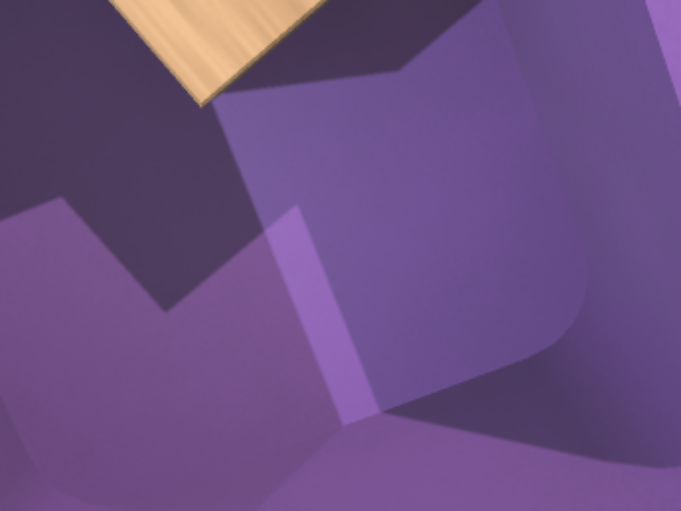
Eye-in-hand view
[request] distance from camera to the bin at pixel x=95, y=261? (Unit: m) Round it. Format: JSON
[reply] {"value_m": 0.15}
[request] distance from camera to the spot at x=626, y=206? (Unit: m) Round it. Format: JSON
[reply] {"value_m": 0.12}
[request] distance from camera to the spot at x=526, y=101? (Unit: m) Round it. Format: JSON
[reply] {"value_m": 0.15}
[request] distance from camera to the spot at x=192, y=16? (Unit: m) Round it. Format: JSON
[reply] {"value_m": 0.11}
